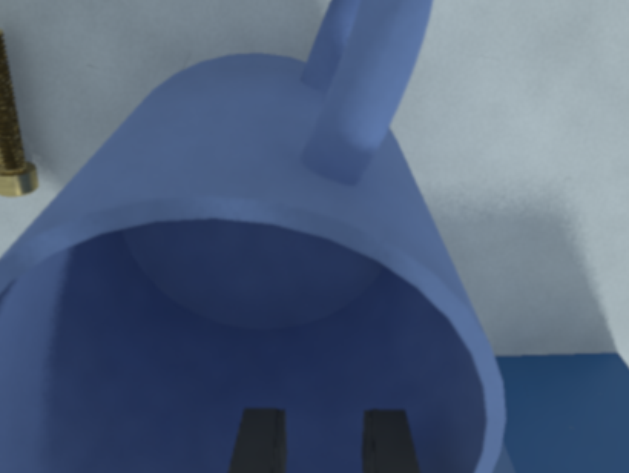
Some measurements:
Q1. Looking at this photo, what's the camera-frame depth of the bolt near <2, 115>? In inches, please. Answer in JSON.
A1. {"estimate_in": 6.0}

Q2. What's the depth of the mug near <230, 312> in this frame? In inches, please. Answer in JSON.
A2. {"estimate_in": 7.4}

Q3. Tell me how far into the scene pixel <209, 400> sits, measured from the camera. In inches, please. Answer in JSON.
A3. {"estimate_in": 6.2}

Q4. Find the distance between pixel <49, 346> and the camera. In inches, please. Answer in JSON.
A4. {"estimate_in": 4.8}

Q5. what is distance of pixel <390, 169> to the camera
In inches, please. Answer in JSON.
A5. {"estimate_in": 4.3}

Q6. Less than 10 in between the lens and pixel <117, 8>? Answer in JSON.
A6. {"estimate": true}

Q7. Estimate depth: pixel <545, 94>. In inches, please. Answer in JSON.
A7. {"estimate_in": 6.4}

